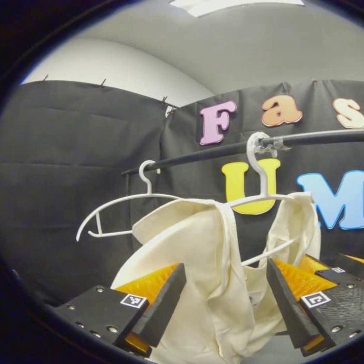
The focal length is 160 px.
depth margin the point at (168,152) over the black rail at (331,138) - 113 centimeters
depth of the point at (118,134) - 114 centimeters
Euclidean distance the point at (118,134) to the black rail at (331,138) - 127 centimeters
